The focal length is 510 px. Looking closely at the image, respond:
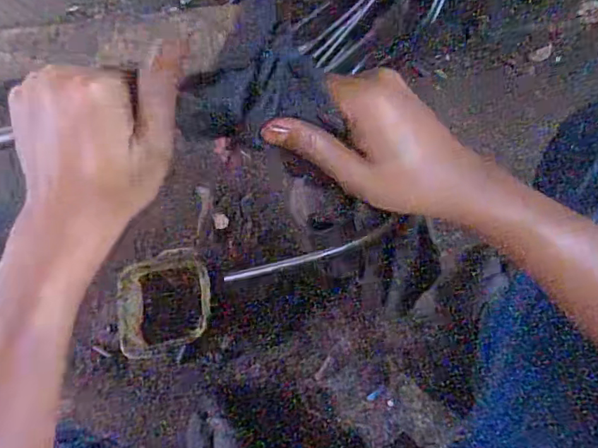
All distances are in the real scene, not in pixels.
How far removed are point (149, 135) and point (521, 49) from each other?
20.04 inches

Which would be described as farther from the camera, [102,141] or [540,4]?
[540,4]

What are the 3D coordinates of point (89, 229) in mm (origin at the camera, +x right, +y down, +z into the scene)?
(-113, 2, 289)

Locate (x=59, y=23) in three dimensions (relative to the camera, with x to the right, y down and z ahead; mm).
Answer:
(-513, -438, 1125)

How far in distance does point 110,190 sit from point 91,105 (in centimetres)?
4.6

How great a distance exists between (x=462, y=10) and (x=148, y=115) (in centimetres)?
54.5

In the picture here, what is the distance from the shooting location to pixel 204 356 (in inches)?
31.46

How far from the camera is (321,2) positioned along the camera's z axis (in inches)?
30.58

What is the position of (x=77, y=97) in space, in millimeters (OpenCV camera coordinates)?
(-109, -64, 260)

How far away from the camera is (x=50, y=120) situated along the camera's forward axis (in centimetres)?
27.2

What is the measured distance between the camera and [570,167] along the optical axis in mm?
491

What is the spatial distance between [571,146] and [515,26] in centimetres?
18.9

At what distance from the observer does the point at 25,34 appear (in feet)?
3.609

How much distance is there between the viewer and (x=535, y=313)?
1.443 ft

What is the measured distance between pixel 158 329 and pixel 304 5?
56.4cm

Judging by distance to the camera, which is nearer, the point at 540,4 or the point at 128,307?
the point at 540,4

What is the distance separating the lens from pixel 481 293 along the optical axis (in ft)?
1.606

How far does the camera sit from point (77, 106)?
261mm

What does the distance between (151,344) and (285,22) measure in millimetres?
561

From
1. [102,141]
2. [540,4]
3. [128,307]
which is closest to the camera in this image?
[102,141]

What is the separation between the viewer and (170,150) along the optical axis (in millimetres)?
280

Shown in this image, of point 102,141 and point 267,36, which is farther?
point 267,36

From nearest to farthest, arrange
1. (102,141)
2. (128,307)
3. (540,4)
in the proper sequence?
1. (102,141)
2. (540,4)
3. (128,307)
